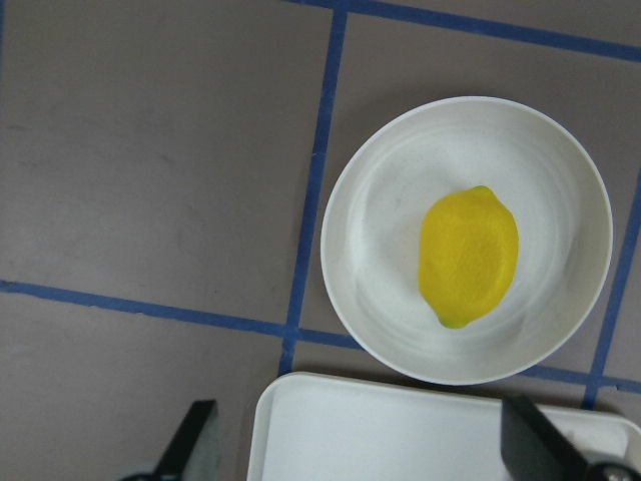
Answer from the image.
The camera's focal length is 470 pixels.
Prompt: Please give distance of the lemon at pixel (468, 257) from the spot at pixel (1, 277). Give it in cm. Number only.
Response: 34.1

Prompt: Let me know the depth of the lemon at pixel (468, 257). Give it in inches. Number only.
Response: 11.1

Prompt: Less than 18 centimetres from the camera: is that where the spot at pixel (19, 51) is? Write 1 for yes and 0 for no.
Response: 0

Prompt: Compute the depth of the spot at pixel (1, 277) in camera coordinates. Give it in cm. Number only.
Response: 35.3

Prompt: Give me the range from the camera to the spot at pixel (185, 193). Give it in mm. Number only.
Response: 340

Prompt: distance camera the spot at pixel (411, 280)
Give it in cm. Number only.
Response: 34.4

